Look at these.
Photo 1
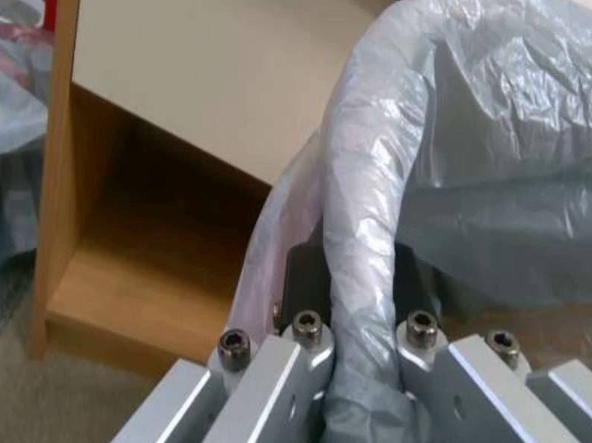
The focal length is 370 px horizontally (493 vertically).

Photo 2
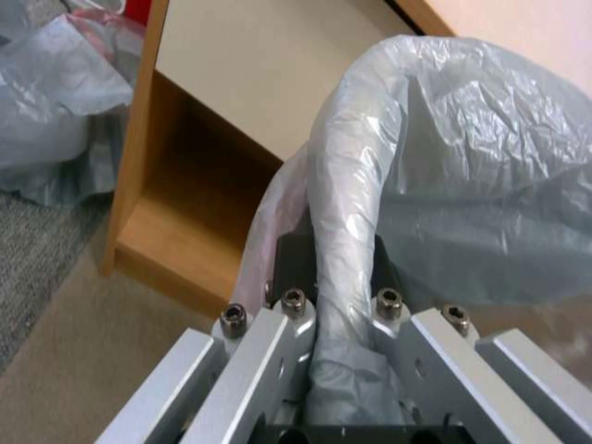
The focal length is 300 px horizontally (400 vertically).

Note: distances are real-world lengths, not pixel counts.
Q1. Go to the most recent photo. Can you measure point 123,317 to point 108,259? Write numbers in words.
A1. six centimetres

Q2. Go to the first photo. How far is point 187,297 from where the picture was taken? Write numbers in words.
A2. forty-seven centimetres

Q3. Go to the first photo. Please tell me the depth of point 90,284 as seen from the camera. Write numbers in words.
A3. forty-two centimetres

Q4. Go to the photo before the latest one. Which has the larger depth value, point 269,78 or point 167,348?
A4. point 167,348

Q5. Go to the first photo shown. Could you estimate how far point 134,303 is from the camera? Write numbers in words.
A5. forty-three centimetres

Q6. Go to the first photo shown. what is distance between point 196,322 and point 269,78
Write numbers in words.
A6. twenty-eight centimetres

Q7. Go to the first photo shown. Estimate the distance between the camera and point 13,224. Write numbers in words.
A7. forty-three centimetres

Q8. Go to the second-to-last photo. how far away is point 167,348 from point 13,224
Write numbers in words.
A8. twenty-one centimetres

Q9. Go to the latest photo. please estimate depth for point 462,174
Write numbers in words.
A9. thirteen centimetres

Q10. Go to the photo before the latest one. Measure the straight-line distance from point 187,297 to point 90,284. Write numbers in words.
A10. eleven centimetres

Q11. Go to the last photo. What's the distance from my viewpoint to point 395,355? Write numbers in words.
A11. nine centimetres

